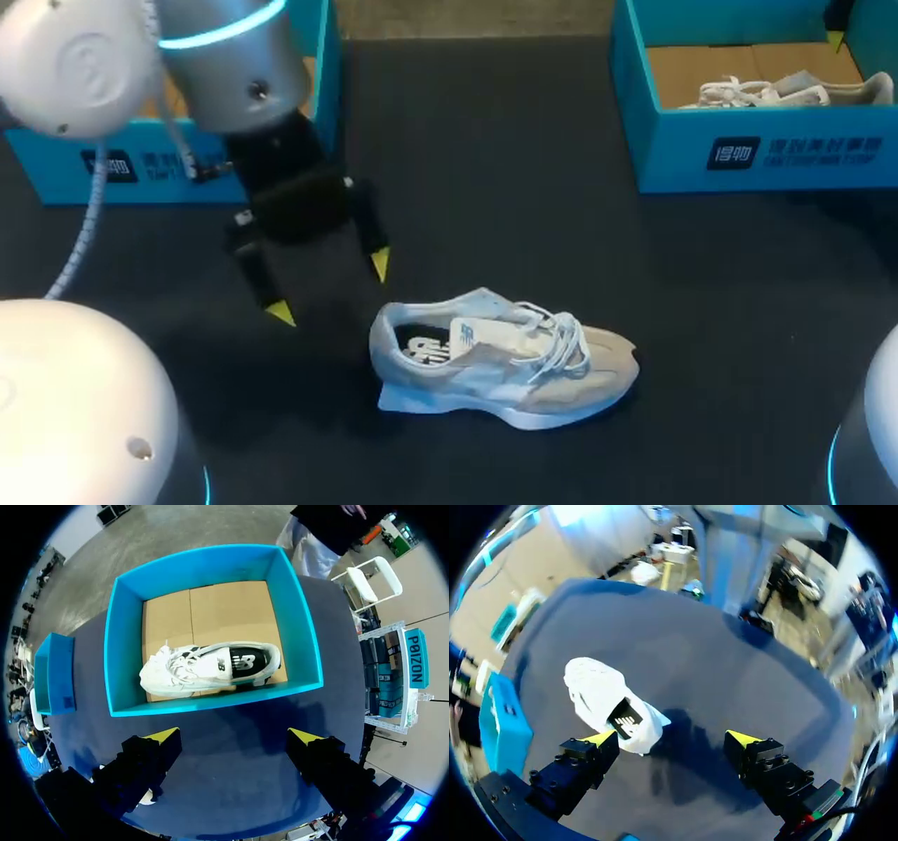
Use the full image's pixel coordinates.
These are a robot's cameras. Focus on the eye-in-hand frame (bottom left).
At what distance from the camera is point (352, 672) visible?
0.360 meters

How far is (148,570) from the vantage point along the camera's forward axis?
0.216 m

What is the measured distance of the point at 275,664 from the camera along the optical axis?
224 mm

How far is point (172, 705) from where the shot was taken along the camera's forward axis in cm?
21.7

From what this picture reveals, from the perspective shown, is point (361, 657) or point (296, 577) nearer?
point (296, 577)

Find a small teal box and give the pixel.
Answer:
[55,673]

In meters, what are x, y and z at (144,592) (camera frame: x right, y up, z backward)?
(-0.234, 0.223, -0.286)

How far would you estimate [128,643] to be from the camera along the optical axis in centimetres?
26.9

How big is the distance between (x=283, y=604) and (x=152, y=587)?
0.321m

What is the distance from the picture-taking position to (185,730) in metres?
0.333

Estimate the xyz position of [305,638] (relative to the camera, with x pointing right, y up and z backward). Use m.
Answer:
(0.125, 0.067, -0.233)

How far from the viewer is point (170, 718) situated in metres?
0.331

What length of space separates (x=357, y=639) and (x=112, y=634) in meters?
0.679

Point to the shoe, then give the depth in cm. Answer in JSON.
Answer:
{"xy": [211, 666], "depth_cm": 24.0}

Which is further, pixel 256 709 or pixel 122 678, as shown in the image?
pixel 256 709

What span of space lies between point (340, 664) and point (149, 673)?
0.497m

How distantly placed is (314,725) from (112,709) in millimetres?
473

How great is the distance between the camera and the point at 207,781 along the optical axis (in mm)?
332
